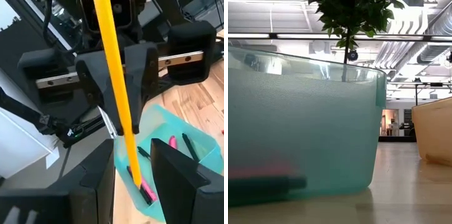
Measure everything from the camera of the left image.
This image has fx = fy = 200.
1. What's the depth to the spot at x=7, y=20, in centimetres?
Its depth is about 315.7 cm.
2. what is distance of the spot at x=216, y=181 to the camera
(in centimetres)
The spot at x=216, y=181 sits about 6.2 cm away.
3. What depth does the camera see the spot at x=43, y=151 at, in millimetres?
The camera is 3491 mm from the spot at x=43, y=151.
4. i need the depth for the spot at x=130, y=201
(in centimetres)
The spot at x=130, y=201 sits about 46.4 cm away.
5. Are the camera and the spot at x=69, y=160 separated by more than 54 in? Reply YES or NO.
YES
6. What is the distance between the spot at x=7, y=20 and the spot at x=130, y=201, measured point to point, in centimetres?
That's roughly 357.0 cm.
